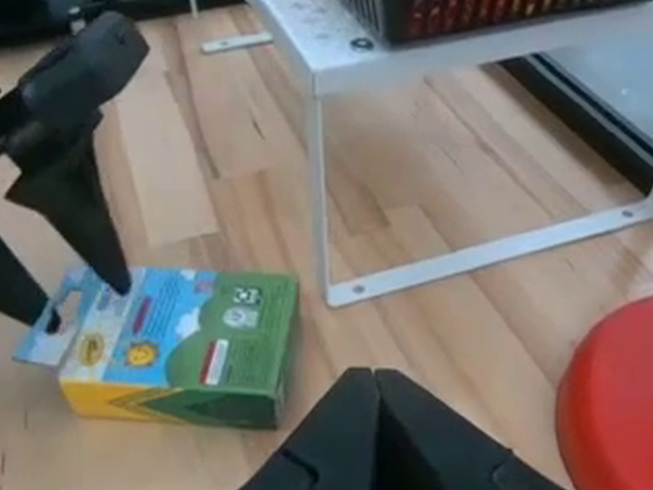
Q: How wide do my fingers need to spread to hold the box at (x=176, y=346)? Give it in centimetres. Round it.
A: ~8 cm
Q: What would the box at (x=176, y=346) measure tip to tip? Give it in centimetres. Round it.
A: ~12 cm
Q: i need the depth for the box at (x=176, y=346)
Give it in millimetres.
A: ~298 mm
